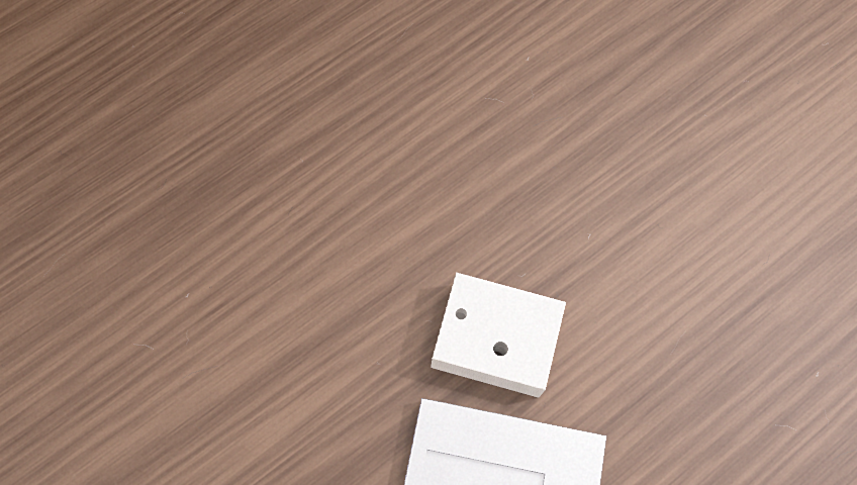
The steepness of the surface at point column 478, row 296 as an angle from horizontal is 0°.
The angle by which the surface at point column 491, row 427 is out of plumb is 90°.
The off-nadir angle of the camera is 19°.
